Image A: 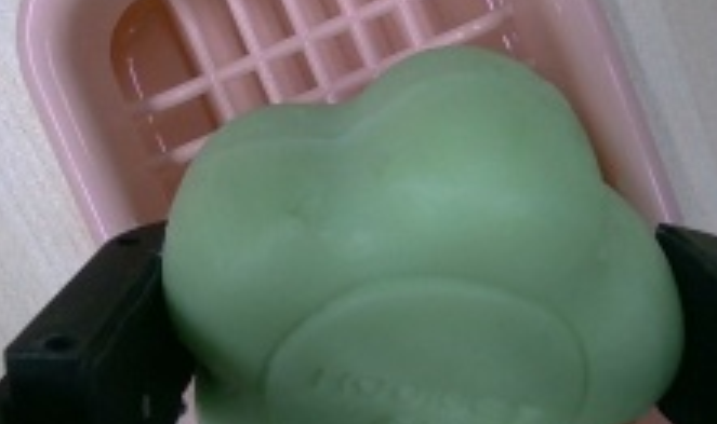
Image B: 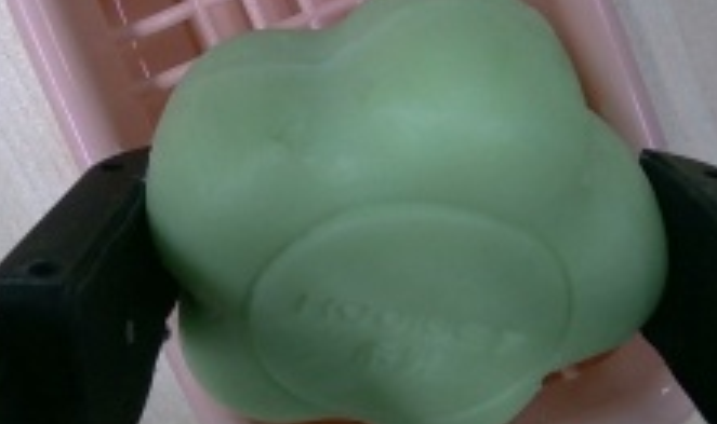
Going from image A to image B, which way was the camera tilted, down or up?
Down
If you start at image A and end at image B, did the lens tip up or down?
Down
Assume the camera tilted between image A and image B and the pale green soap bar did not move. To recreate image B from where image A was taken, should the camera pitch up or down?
Down
